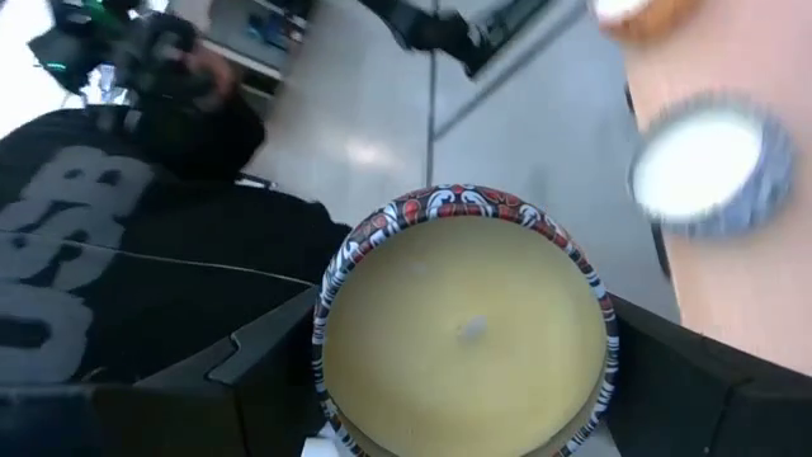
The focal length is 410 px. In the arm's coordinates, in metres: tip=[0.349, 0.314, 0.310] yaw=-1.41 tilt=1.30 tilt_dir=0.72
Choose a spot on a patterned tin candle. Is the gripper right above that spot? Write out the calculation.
Patterned tin candle: at (466, 329)
Spot straight below the gripper: (759, 374)
Error right in the image: about 0.013 m, ignoring height (the point only appears left of the landing spot because of the viewpoint)
Error up in the image: about -0.012 m, ignoring height (the point only appears above the landing spot because of the viewpoint)
Image right, in the arm's axes = (cos(yaw), sin(yaw)) = (cos(-1.41), sin(-1.41)) = (0.160, -0.987)
Image up, in the arm's axes = (-sin(yaw), cos(yaw)) = (0.987, 0.160)
Move = error right * image right + error up * image up = 0.013 * (0.160, -0.987) + (-0.012) * (0.987, 0.160) = (-0.010, -0.015) m
Goal = tip + move = (0.349, 0.314) + (-0.010, -0.015) = (0.339, 0.299) m
Length of the move = sqrt((-0.010)^2 + (-0.015)^2) = 0.018 m
Lined up (within 0.02 m)? 0.018 < 0.02, so yes
